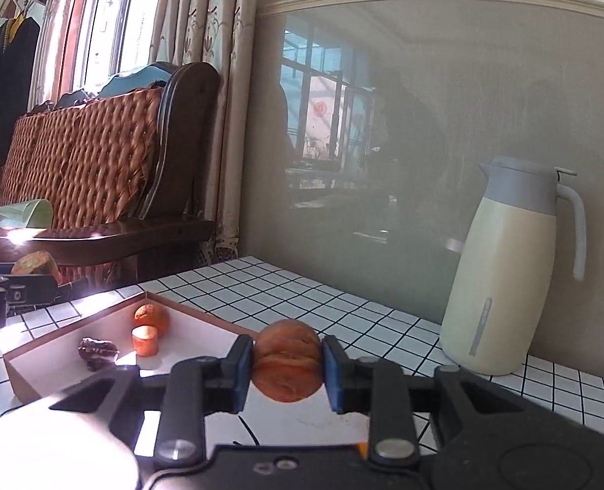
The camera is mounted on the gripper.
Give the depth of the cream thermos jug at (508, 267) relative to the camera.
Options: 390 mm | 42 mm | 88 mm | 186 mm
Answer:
390 mm
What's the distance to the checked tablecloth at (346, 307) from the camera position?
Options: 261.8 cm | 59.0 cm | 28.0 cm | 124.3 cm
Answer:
59.0 cm
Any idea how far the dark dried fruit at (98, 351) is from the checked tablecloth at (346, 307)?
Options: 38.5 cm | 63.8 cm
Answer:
38.5 cm
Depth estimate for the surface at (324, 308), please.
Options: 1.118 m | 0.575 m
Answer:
0.575 m
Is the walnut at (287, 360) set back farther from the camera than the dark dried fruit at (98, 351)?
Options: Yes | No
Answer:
No
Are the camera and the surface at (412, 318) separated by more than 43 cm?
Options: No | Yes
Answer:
Yes
